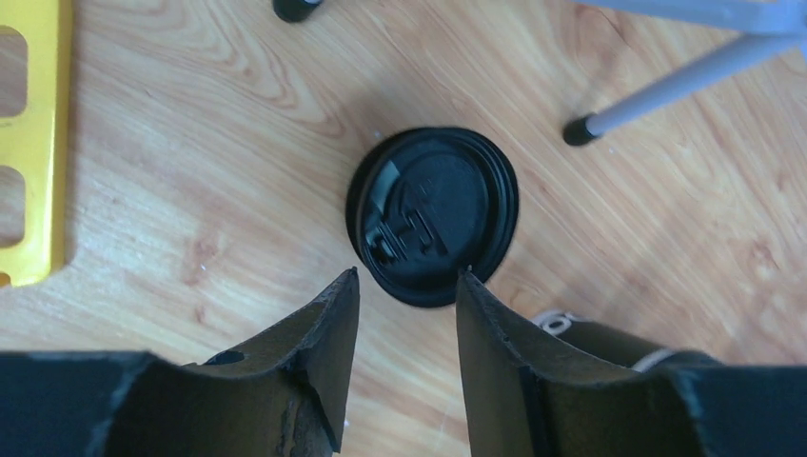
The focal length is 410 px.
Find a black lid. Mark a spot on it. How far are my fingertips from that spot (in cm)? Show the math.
Where the fingertips would meet: pixel (407, 280), depth ~ 14.9 cm
Black lid: pixel (432, 194), depth ~ 21.5 cm
Ahead = object depth - fingertip depth = 21.5 - 14.9 = 6.6 cm
Right of the fingertips ~ 1.3 cm
Down from the fingertips ~ -3.7 cm
Total distance = sqrt(ahead**2 + right**2 + down**2) = sqrt(6.6**2 + 1.3**2 + (-3.7)**2) = 7.7 cm
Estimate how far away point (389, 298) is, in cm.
26.1
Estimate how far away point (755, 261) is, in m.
0.402
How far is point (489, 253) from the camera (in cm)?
23.0
